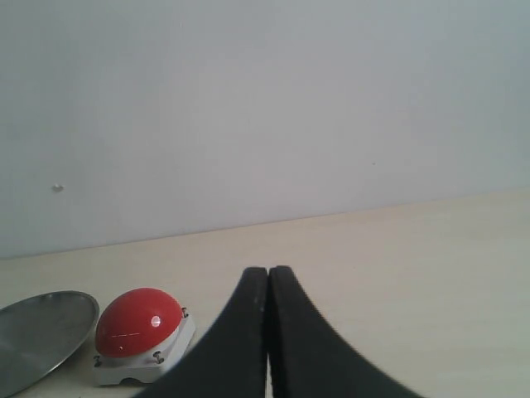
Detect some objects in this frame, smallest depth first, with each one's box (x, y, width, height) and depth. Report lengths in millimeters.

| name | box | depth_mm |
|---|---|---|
| red dome push button | [94, 288, 101, 97] | 400 |
| gray metal bowl | [0, 291, 99, 107] | 521 |

